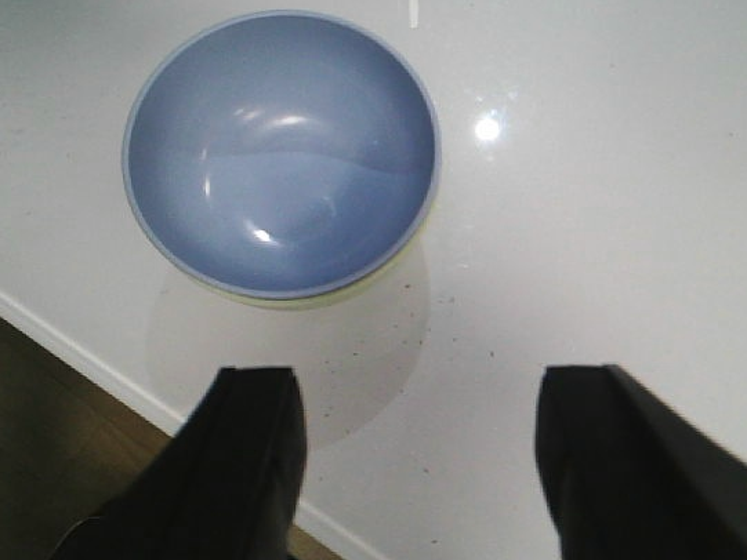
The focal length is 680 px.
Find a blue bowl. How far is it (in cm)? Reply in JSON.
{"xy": [280, 144], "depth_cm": 35.2}
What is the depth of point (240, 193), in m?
0.34
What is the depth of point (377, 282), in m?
0.34
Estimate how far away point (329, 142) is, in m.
0.35
